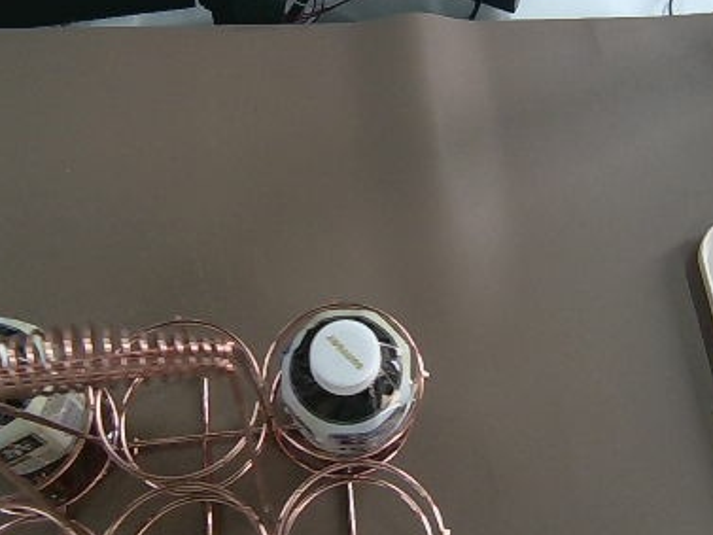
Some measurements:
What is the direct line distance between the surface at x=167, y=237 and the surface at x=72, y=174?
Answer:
approximately 84 millimeters
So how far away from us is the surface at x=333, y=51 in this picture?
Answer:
approximately 688 millimeters
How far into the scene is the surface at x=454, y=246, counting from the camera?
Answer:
approximately 631 millimeters
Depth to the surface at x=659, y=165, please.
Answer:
approximately 664 millimeters
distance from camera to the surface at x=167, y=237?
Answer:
approximately 625 millimeters
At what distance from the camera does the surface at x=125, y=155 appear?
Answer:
approximately 647 millimeters
